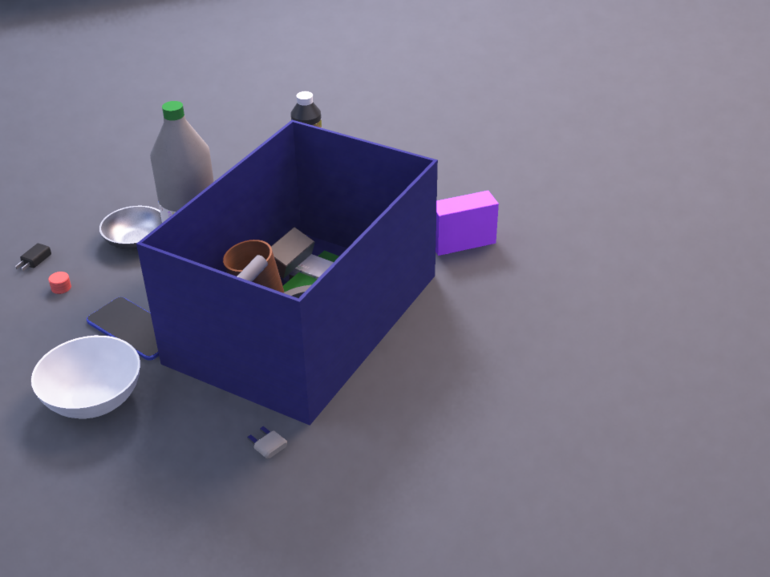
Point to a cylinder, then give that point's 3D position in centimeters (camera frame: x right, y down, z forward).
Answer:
(59, 283), at (-51.7, -0.8, 161.9)

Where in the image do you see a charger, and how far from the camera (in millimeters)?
[34, 256], 1681 millimeters

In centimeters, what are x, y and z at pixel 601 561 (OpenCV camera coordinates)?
(26.0, 32.7, 121.8)

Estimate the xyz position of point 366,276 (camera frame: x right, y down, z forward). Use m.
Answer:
(-0.025, -0.016, 1.419)

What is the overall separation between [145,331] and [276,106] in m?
0.730

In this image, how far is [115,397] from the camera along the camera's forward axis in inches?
54.02

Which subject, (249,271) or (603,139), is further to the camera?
(603,139)

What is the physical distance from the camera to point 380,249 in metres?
1.433

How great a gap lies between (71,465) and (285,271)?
43.8cm

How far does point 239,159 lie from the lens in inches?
76.68

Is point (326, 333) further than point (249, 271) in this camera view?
No

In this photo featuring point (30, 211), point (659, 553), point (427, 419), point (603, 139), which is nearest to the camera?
point (659, 553)

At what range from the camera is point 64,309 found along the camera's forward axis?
1601 millimetres

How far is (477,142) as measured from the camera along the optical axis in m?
1.989

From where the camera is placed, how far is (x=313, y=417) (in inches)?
55.13

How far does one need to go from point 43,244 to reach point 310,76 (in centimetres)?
76.1

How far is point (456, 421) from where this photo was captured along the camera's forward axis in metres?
1.402

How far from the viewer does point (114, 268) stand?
1684 millimetres

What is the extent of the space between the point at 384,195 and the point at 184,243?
13.21 inches
